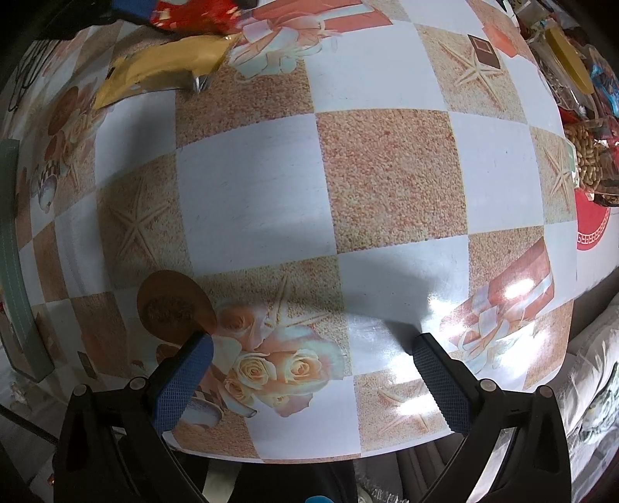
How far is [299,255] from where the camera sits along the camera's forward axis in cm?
10.5

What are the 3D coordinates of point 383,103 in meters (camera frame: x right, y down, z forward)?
(0.032, -0.073, 0.087)

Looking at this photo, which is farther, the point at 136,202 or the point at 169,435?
the point at 169,435

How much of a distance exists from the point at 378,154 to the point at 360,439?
0.179 m

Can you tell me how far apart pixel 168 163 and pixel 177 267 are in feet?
0.174

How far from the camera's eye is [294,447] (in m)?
0.139

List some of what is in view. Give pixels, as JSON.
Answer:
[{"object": "round red mat", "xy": [592, 224]}, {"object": "red packet", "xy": [193, 12]}, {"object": "yellow packet", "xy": [162, 65]}]

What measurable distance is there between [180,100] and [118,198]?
0.064 meters

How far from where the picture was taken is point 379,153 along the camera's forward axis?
93 mm

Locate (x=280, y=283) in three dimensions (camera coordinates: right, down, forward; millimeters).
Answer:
(-14, 9, 109)

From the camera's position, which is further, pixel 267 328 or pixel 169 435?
pixel 169 435

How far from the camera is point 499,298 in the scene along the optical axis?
0.108 metres

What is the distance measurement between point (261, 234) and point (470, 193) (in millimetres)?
102

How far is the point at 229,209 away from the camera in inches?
3.98

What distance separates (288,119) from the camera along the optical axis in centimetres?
9.1

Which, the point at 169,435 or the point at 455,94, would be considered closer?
the point at 455,94

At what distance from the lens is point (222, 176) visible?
9.7 cm

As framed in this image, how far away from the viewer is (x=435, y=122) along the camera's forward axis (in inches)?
3.46
